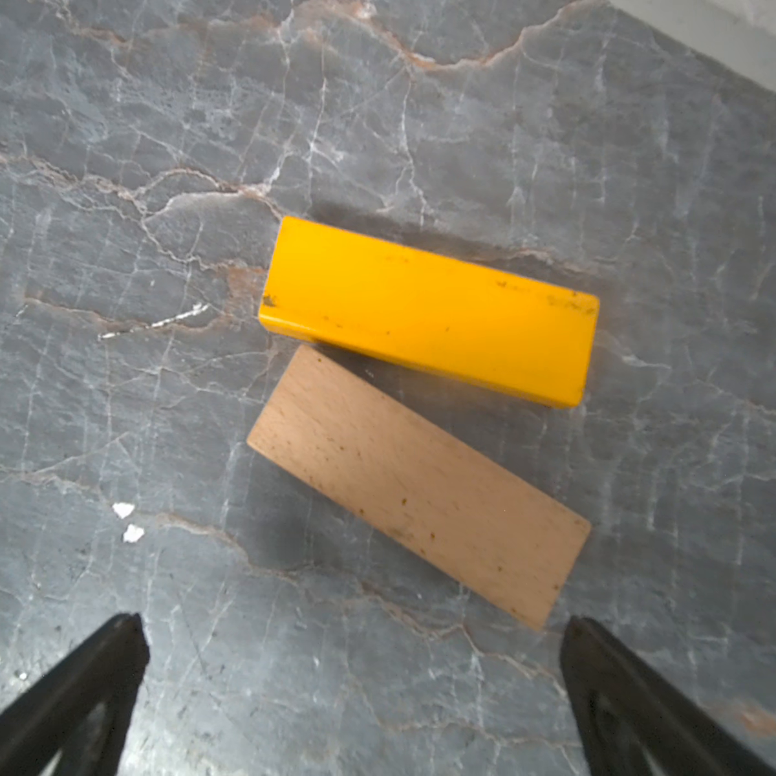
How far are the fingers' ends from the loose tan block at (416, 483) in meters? My estimate: 0.036 metres.
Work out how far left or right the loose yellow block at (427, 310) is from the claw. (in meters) Looks like 0.017 metres to the right.
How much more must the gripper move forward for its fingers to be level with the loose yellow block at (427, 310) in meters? 0.051 metres or so.
